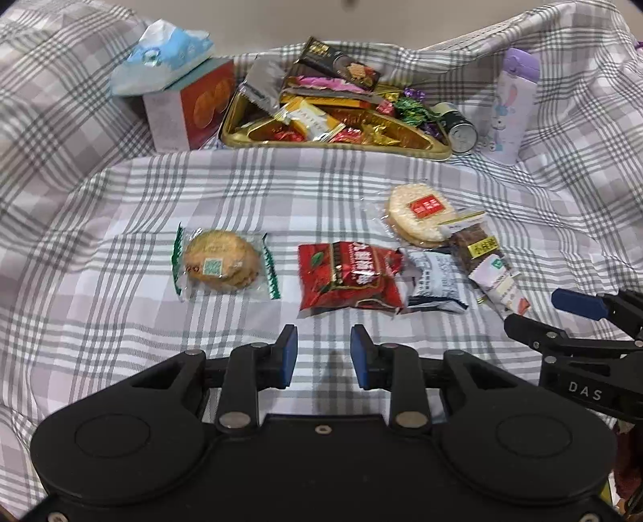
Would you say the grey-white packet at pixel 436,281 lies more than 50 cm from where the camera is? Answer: nope
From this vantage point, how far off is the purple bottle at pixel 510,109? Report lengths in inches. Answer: Depth: 13 in.
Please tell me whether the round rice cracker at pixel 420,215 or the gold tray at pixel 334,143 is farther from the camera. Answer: I'd go with the gold tray.
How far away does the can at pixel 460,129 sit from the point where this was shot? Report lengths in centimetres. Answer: I'd say 37 cm.
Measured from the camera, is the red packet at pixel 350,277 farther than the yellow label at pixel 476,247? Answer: nope
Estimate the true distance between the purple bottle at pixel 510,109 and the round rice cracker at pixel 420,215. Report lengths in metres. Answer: roughly 0.27 m
